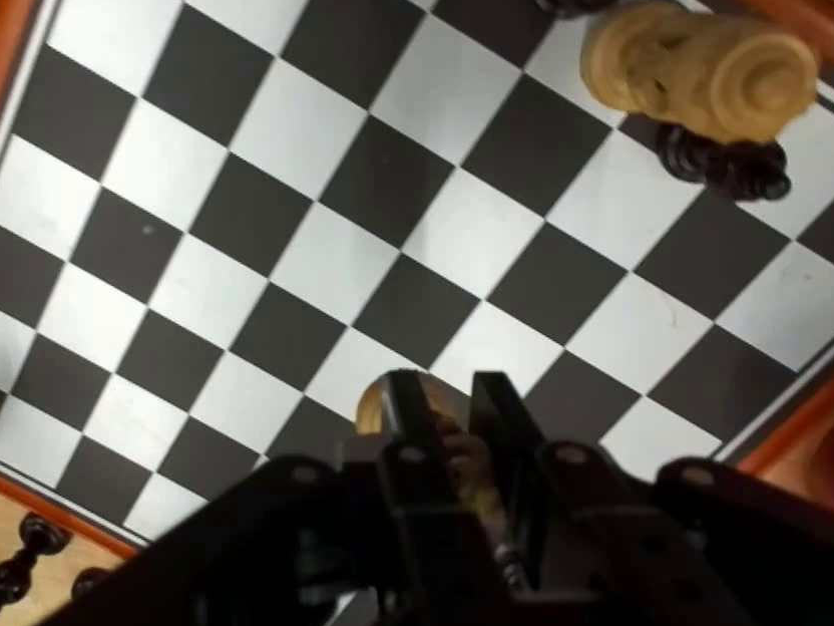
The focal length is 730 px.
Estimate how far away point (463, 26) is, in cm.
25.6
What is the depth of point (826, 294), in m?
0.278
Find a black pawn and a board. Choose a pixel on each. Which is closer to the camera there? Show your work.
Black pawn: pixel (43, 539), depth ≈ 39.1 cm
Board: pixel (315, 193), depth ≈ 28.8 cm
Compare the depths: 28.8 < 39.1
Answer: board
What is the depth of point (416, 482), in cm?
11.8
